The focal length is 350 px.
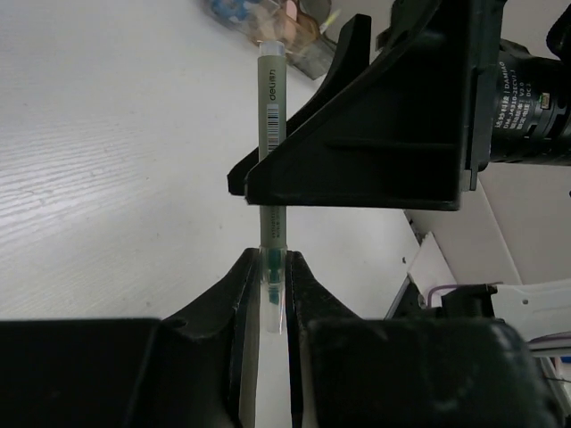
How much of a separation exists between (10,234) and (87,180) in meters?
0.06

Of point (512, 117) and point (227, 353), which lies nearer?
point (227, 353)

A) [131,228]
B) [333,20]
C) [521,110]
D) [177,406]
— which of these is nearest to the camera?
[177,406]

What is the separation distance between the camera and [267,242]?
0.466ft

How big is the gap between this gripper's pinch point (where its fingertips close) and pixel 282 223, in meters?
0.02

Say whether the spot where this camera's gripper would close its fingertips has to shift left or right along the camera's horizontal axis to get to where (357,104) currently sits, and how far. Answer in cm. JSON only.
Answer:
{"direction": "right", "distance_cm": 3.2}

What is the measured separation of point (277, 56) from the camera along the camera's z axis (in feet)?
0.44

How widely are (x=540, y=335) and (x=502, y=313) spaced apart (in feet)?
0.14

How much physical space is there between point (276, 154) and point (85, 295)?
0.19m

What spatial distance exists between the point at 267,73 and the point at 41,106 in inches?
8.40

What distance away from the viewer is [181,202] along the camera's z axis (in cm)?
32.0

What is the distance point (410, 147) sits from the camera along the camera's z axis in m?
0.13

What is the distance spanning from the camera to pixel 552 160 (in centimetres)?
18.5

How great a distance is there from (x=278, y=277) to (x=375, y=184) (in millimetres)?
54

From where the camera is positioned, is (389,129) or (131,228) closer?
(389,129)

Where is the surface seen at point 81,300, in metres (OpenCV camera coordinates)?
(-0.140, 0.056, 0.235)

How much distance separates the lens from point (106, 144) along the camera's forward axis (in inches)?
11.14

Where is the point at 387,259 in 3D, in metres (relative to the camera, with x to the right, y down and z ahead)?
(0.168, 0.069, 0.587)

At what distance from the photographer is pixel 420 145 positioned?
0.437ft

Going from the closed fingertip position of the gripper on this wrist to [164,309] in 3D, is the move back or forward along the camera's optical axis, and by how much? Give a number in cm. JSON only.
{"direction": "forward", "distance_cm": 12.7}

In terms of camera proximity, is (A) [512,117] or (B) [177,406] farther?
(A) [512,117]

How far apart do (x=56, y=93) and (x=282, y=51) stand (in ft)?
0.73

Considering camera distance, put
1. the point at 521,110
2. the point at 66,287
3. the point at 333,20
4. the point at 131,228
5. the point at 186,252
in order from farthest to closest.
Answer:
the point at 333,20 → the point at 186,252 → the point at 131,228 → the point at 66,287 → the point at 521,110

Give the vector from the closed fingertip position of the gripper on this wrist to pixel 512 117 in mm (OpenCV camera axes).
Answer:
(109, -63, 10)

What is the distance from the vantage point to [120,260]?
0.26 meters

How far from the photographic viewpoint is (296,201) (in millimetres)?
130

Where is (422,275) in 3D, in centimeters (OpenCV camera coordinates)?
(25.6, 10.7, 66.3)
